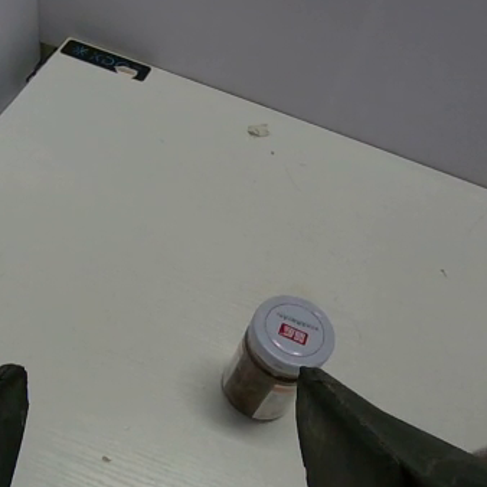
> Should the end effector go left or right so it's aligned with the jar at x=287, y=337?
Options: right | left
right
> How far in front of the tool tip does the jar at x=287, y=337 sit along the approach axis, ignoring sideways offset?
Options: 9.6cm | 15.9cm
15.9cm
